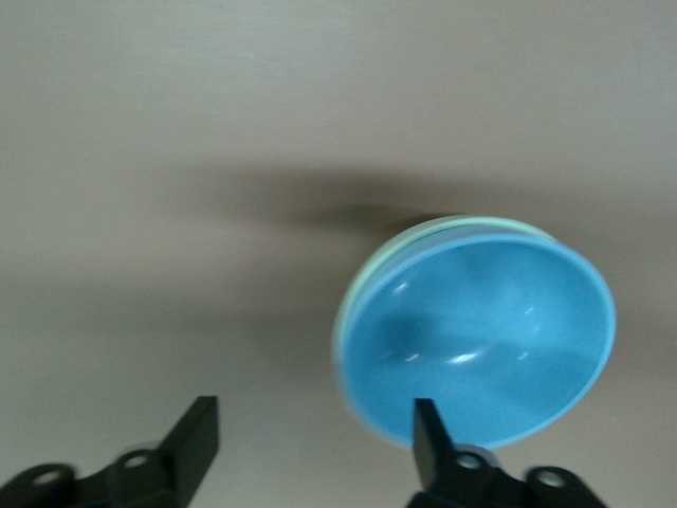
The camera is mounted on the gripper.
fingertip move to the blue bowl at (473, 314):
right 9 centimetres, up 2 centimetres and forward 9 centimetres
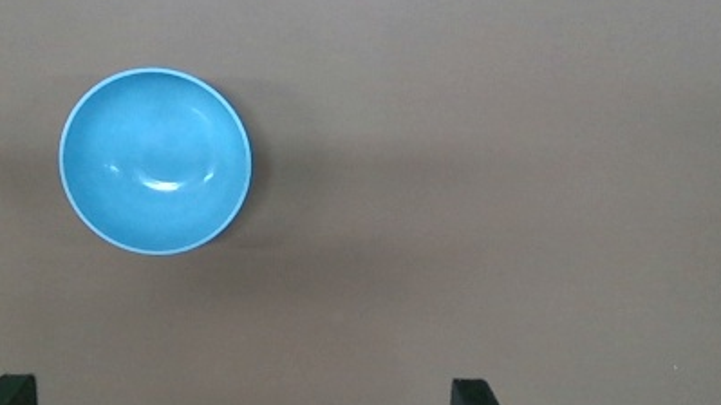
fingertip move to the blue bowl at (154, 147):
left 9 centimetres, up 2 centimetres and forward 37 centimetres
